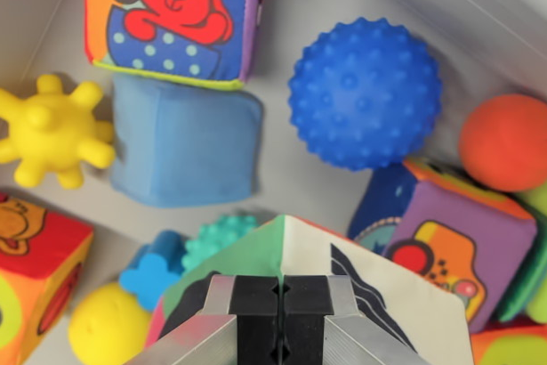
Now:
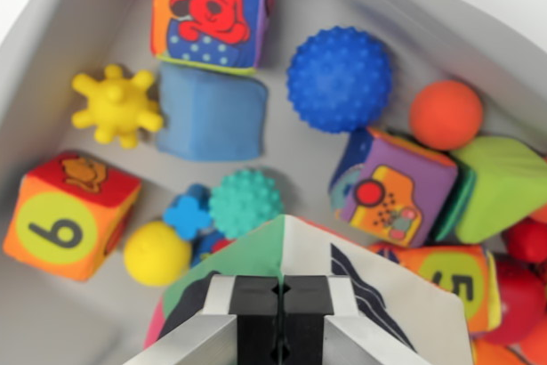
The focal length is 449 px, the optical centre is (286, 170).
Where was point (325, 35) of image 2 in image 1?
[346, 30]
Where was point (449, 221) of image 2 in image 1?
[522, 295]
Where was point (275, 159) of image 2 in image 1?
[274, 201]
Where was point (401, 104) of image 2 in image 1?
[445, 125]
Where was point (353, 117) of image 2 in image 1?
[387, 150]
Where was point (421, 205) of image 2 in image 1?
[482, 275]
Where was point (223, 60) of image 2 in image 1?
[194, 68]
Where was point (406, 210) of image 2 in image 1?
[464, 284]
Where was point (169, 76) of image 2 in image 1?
[124, 89]
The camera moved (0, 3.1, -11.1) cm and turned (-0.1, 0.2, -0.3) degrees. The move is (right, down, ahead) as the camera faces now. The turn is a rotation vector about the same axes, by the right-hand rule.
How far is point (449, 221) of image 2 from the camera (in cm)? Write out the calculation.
Same point in image 1: (522, 295)
Lens distortion: small
With the camera's turn undone = (522, 295) rotated by (0.1, -0.2, 0.3) degrees = (519, 295)
Shift in y = 295 - 221 = 74 px
Pixels from centre = 295 - 170 = 125 px
Depth = (focal length * move down - pixels from centre * move ahead) / shift = (449 * 3.1 - 125 * (-11.1)) / 74 = (1391.9 - (-1387.5)) / 74 = 2779.4 / 74 = 37.6 cm
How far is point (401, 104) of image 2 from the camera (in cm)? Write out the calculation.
Same point in image 1: (445, 125)
Lens distortion: small
With the camera's turn undone = (445, 125) rotated by (0.1, -0.2, 0.3) degrees = (444, 125)
Shift in x = 444 - 401 = 43 px
Pixels from centre = 444 - 286 = 158 px
Depth = (focal length * move right - pixels from centre * move ahead) / shift = (449 * 0 - 158 * (-11.1)) / 43 = (0 - (-1753.8)) / 43 = 1753.8 / 43 = 40.8 cm
